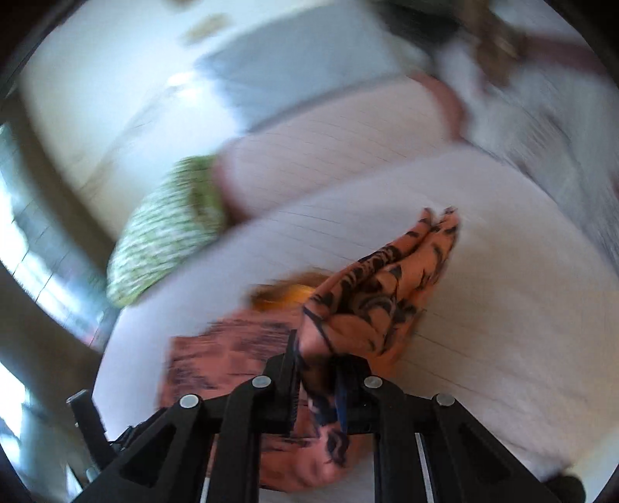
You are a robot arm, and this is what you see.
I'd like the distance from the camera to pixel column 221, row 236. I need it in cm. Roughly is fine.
67 centimetres
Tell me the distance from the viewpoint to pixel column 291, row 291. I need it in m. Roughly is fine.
0.34 metres
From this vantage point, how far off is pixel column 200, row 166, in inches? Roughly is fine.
28 inches
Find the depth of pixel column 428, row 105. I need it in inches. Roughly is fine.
19 inches
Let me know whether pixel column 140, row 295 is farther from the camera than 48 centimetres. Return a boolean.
true
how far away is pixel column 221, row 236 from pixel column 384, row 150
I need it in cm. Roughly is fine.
52 centimetres
